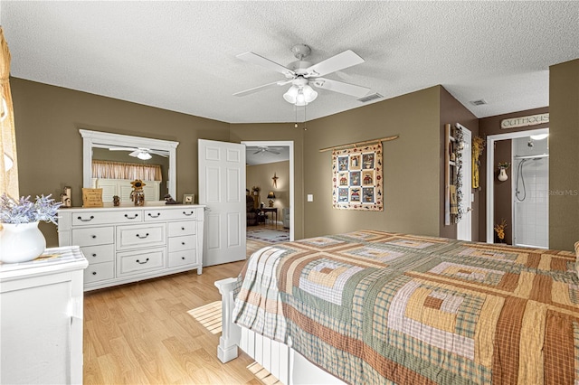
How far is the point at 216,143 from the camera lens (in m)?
4.46

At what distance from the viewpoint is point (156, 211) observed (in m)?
3.58

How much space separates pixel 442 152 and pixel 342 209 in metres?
1.61

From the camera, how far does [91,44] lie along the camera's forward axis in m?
2.32

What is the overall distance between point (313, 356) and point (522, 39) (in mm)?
2849

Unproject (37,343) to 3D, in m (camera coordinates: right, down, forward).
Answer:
(-1.08, 0.65, 1.19)

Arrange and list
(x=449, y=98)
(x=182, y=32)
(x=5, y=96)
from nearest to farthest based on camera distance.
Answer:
1. (x=5, y=96)
2. (x=182, y=32)
3. (x=449, y=98)

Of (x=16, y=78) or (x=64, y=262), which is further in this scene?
(x=16, y=78)

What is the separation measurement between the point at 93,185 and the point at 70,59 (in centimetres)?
155

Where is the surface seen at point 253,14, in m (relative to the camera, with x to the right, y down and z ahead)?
(-0.25, -1.24, 1.92)

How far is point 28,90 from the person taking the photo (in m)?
3.05

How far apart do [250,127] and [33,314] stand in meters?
4.09

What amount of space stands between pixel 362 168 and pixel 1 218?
370 centimetres

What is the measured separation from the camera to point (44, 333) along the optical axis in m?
1.20

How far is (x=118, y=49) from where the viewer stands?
7.87 feet

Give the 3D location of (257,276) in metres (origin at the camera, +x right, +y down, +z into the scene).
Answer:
(-0.20, 0.51, 1.69)

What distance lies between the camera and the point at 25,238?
125 centimetres

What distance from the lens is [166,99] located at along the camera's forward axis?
3.70 m

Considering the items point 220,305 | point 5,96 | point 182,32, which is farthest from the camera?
point 220,305

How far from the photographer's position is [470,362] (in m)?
0.88

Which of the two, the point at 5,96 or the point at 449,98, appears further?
the point at 449,98

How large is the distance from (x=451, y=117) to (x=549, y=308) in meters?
3.23

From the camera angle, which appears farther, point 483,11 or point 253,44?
point 253,44
